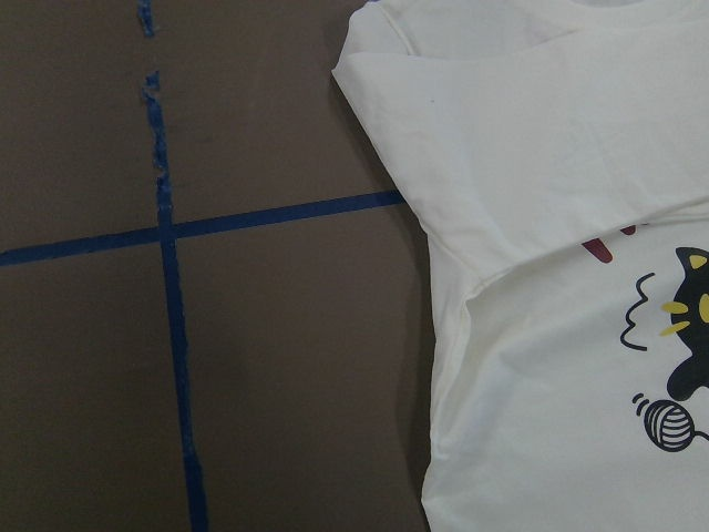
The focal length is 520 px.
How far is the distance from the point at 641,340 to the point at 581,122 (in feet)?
0.500

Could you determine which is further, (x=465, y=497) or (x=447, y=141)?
(x=447, y=141)

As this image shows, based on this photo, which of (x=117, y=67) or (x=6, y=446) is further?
(x=117, y=67)

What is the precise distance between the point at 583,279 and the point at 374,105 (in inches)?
7.10

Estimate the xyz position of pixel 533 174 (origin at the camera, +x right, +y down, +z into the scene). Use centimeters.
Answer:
(12.0, -6.3, 34.6)

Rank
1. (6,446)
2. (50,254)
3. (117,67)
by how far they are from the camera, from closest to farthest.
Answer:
(6,446), (50,254), (117,67)

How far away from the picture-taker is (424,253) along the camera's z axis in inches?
13.26

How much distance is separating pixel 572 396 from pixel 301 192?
0.214 metres

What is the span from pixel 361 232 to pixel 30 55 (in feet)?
0.849

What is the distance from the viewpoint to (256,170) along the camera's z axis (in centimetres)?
34.2

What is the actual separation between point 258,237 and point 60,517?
0.644 ft

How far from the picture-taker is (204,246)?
0.329m

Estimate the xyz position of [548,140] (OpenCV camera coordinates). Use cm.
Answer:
(13.3, -8.8, 35.3)

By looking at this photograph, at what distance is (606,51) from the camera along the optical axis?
376 mm

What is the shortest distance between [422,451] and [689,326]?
18.9 centimetres

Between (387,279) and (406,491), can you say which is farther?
(387,279)

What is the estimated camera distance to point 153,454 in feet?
0.985

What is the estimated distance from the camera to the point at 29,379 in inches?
12.04

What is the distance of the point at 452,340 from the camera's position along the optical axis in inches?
12.05

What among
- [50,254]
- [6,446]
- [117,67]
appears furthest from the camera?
[117,67]

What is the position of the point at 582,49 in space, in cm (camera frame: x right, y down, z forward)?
(16.6, -16.1, 37.6)

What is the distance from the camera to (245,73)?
35.7 centimetres

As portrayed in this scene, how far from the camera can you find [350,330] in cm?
32.2
